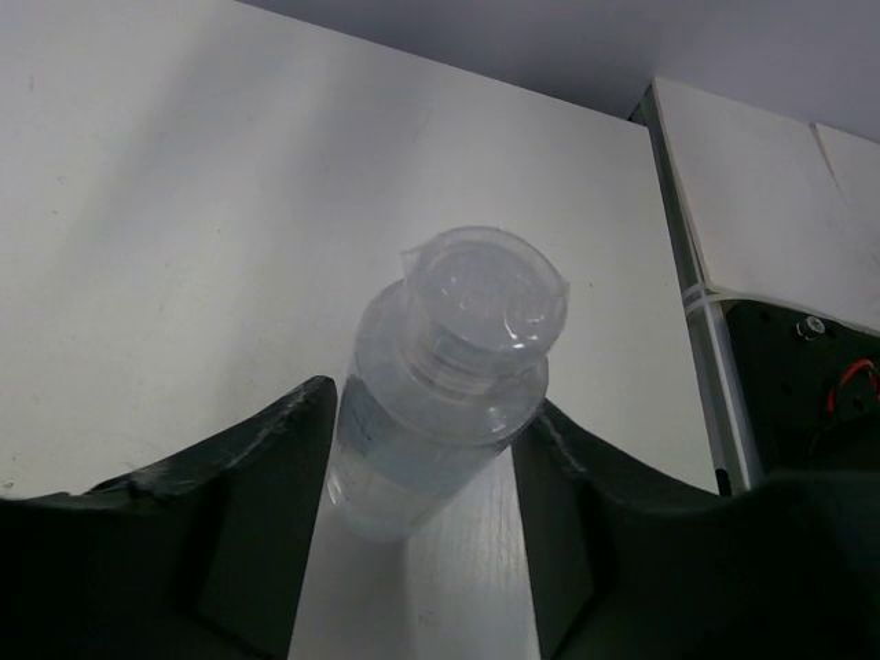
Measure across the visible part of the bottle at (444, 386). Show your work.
Real span ≈ 3.8 cm
Endpoints: (352, 362), (535, 411)
Apparent span = √((535 - 352)² + (411 - 362)²) = 189 px
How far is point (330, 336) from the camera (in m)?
0.209
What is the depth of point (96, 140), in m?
0.228
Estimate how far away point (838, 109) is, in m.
0.379
